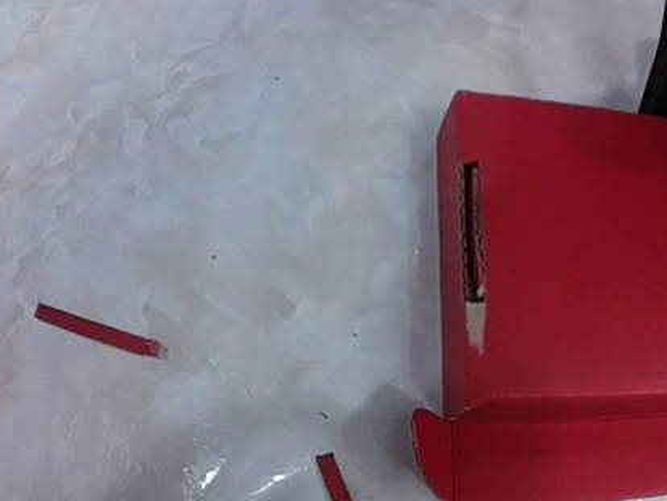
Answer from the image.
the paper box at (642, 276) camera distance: 12.1 centimeters.
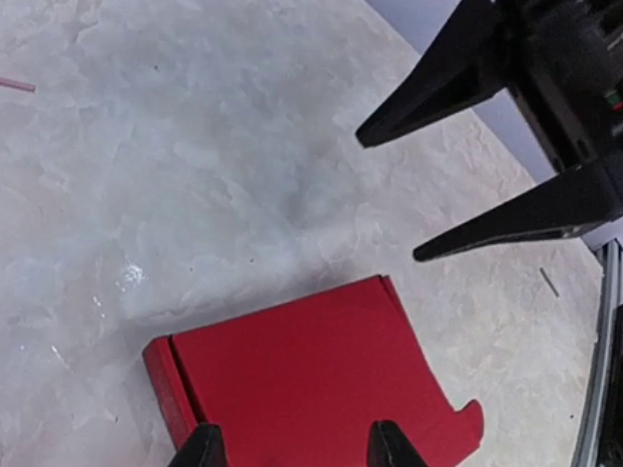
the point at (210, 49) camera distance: 31.3 centimeters.
